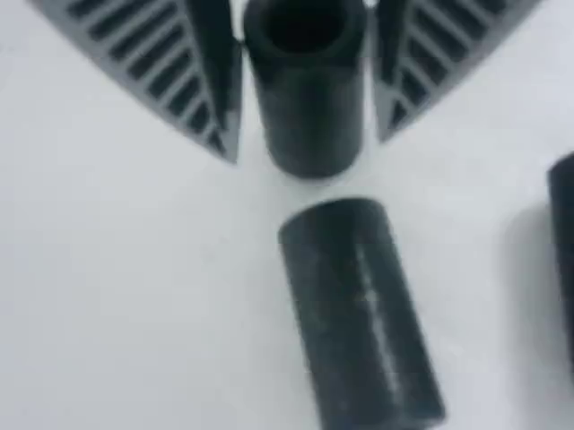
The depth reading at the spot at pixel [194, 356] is 0.17 meters.
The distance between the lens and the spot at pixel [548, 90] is 0.14 meters.
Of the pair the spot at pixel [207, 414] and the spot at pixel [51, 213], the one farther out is the spot at pixel [207, 414].
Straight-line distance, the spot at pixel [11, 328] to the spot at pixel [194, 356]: 0.08 meters.
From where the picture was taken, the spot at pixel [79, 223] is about 0.16 meters away.
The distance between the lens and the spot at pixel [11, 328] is 0.17 meters.
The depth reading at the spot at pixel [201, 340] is 0.17 meters.
